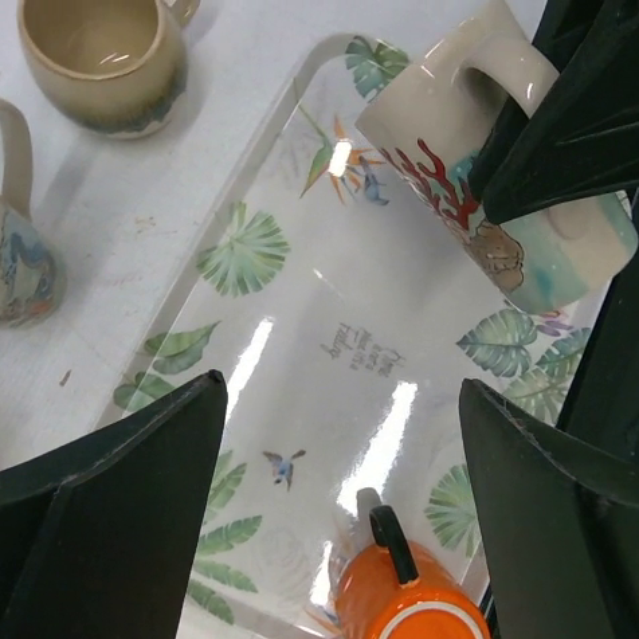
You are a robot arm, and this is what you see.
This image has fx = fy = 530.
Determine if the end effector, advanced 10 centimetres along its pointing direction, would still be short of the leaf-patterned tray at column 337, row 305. yes
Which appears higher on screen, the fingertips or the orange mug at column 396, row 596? In the picture, the fingertips appear higher than the orange mug at column 396, row 596.
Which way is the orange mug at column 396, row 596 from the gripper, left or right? right
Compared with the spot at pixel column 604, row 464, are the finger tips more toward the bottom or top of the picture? The finger tips are closer to the top edge than the spot at pixel column 604, row 464.
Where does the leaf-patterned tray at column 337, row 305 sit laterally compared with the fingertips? 0.5 inches left, approximately.
